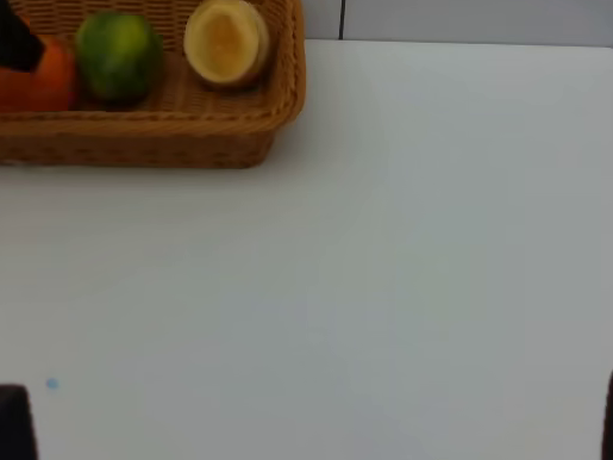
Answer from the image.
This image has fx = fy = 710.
1.9 inches wide hole, the green fruit pass or not
No

Depth reading at the green fruit? Say it as you would aloud.
Twenty-one inches

